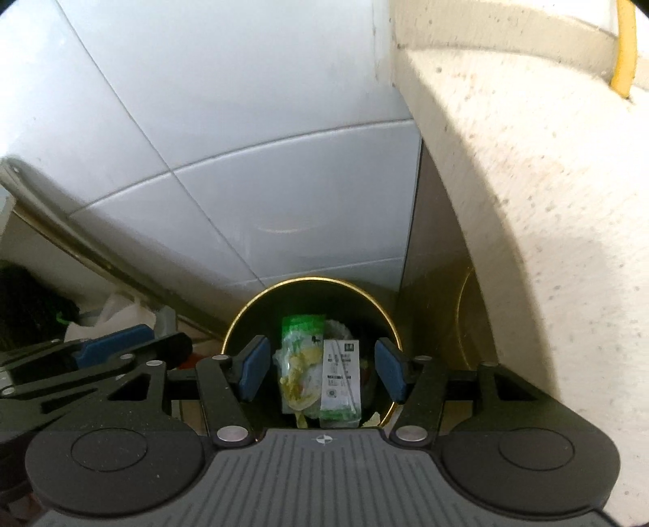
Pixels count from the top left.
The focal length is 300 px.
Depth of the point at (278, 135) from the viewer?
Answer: about 224 millimetres
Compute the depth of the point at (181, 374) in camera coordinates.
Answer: about 86 millimetres
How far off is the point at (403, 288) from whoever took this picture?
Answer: about 489 millimetres
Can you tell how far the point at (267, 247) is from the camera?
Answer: about 376 millimetres
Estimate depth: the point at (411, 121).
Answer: about 216 millimetres
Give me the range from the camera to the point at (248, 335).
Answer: about 412 millimetres
